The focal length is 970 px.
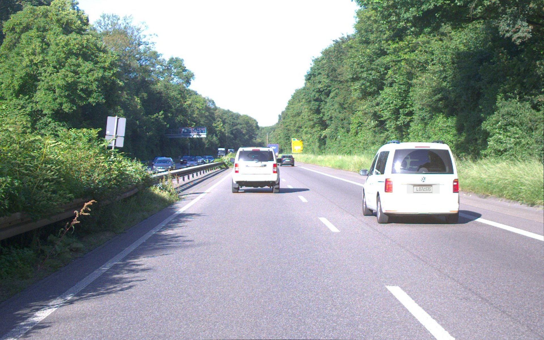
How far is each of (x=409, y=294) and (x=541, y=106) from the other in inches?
1237

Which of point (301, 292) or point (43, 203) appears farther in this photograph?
point (43, 203)

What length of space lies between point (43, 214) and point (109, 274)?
1.41 m

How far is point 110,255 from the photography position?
45.9 ft

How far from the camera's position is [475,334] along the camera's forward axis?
8.17 m

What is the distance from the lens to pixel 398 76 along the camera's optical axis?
256ft

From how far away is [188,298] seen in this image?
9.98 m

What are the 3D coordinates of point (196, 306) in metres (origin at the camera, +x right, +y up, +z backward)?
(-0.72, -1.35, -9.46)

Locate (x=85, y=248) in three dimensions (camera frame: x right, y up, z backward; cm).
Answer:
(-280, -123, -1476)

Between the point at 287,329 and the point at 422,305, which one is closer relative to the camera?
the point at 287,329

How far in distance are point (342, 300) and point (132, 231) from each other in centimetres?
872

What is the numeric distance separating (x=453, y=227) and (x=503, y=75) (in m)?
29.7

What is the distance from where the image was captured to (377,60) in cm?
7847

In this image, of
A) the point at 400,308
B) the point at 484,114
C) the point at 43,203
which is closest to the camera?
the point at 400,308

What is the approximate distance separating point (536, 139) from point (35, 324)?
1402 inches

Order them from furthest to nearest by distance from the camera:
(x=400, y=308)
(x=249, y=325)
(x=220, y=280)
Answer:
(x=220, y=280) → (x=400, y=308) → (x=249, y=325)

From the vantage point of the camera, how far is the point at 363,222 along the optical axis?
20.5 m

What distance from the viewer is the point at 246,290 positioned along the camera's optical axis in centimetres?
1062

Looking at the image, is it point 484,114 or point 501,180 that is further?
point 484,114

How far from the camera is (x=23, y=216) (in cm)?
1223

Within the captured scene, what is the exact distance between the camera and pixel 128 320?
860 cm

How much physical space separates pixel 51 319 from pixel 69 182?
5.59 meters

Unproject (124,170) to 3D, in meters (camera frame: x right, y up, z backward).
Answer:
(-2.93, -0.09, -19.57)
